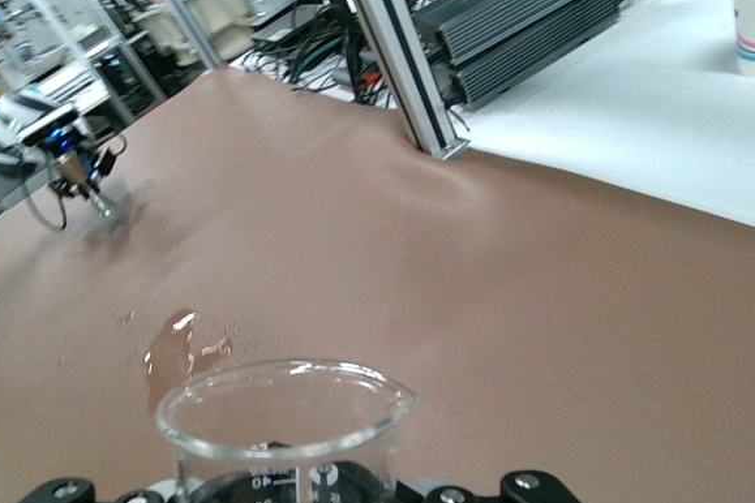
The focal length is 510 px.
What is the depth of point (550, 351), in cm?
36.6
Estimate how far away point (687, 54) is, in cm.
56.3
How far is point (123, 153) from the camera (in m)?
1.334
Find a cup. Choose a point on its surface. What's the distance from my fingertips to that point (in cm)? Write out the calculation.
Where the fingertips would meet: at (307, 447), depth ~ 16.4 cm
Cup: at (295, 469), depth ~ 9.8 cm
Ahead = object depth - fingertip depth = 9.8 - 16.4 = -6.6 cm
Right of the fingertips ~ 0.2 cm
Down from the fingertips ~ -1.9 cm
Total distance = sqrt(ahead**2 + right**2 + down**2) = sqrt((-6.6)**2 + 0.2**2 + (-1.9)**2) = 6.9 cm
